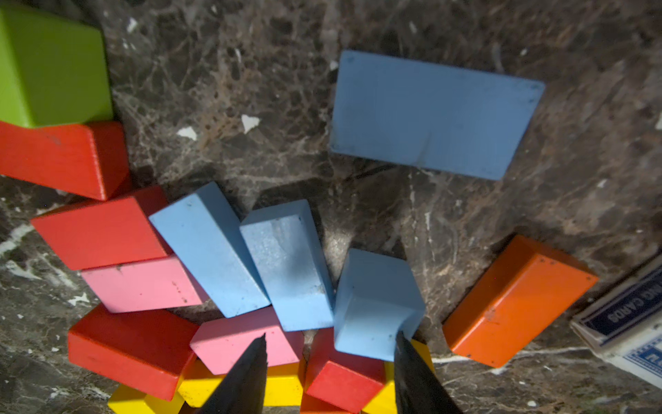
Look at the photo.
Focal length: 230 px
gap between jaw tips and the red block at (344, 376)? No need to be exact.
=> That's about 1 inch.
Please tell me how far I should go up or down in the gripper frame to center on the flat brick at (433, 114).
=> The gripper should go 8.1 cm up.
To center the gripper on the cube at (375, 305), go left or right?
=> Right for the cube at (375, 305).
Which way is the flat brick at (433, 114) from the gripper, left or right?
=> I'd say right.
